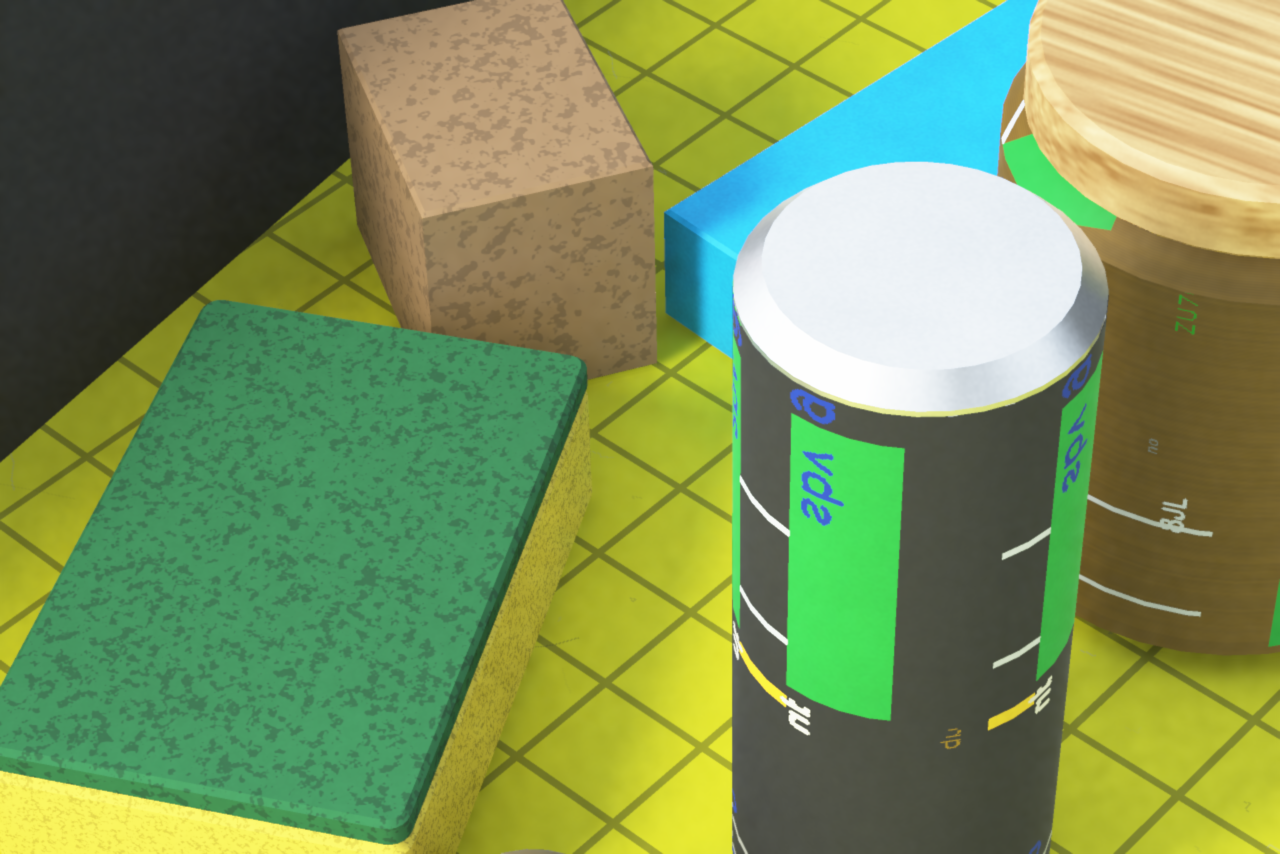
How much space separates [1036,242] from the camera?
46.1 cm

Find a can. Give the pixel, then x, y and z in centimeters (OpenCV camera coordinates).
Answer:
[908, 511], at (3.8, 1.2, 45.5)

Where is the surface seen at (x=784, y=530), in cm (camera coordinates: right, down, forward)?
(2.1, 1.5, 46.9)

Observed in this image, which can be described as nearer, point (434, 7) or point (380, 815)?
point (380, 815)

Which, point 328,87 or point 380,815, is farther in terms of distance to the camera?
point 328,87

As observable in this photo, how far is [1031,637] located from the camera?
0.482 metres

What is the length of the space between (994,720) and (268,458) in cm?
15.2

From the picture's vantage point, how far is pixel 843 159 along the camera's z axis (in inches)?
25.36

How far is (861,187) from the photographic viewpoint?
0.470m

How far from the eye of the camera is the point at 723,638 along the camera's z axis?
0.589 m

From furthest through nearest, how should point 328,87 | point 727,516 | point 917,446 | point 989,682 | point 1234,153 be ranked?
point 328,87 → point 727,516 → point 1234,153 → point 989,682 → point 917,446

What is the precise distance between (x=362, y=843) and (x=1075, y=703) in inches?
5.30

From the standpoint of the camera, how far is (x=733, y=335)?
464 mm

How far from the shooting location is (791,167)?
0.643m

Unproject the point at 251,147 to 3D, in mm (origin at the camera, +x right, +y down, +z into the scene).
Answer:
(-79, -57, 658)

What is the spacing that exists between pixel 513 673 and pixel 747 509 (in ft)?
0.350

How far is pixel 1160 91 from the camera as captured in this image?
1.730 feet

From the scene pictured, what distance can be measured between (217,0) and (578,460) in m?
0.117
